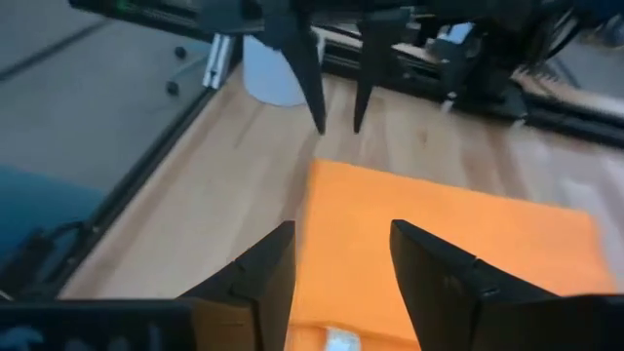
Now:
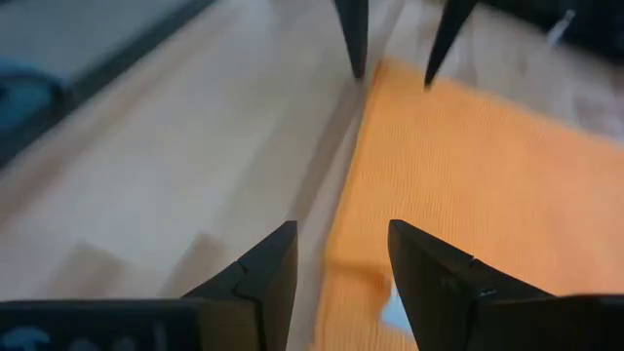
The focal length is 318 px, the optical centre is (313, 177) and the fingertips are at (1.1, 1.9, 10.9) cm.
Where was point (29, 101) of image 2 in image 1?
[66, 243]
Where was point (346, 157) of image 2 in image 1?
[300, 225]
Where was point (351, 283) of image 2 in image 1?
[307, 338]
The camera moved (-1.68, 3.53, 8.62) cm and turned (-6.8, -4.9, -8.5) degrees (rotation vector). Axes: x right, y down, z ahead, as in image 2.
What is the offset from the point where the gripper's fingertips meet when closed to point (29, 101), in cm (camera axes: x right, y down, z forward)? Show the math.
Same point in image 1: (66, 243)
Lens distortion: small
With the camera's turn undone = (66, 243) rotated by (6.8, 4.9, 8.5) degrees = (105, 169)
Shift in x = 105 - 29 = 76 px
Pixels from centre = 105 - 313 = -208 px
Depth = (focal length * move right - pixels from centre * move ahead) / shift = (318 * (-1.68) - (-208) * 8.62) / 76 = (-534.24 - (-1792.96)) / 76 = 1258.72 / 76 = 16.6 cm
Right of the camera: about -15.0 cm
Down from the camera: about -4.0 cm
From the fingertips = (right, down, depth) - fingertips = (-15.0, -4.0, 16.6) - (1.1, 1.9, 10.9) = (-16.1, -5.9, 5.7) cm
Between the fingers? no
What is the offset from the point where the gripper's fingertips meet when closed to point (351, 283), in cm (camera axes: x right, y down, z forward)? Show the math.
Same point in image 1: (307, 338)
Lens distortion: small
With the camera's turn undone = (307, 338) rotated by (6.8, 4.9, 8.5) degrees = (314, 293)
Shift in x = 314 - 351 = -37 px
Pixels from centre = 314 - 313 = 1 px
Depth = (focal length * move right - pixels from centre * move ahead) / shift = (318 * (-1.68) - 1 * 8.62) / (-37) = (-534.24 - 8.62) / (-37) = -542.86 / (-37) = 14.7 cm
Right of the camera = (x - centre x) * depth / focal length = (351 - 313) * 14.7 / 318 = 1.8 cm
Down from the camera = (y - centre y) * depth / focal length = (283 - 177) * 14.7 / 318 = 4.9 cm
From the fingertips = (right, down, depth) - fingertips = (1.8, 4.9, 14.7) - (1.1, 1.9, 10.9) = (0.7, 3.0, 3.8) cm
Between the fingers? no
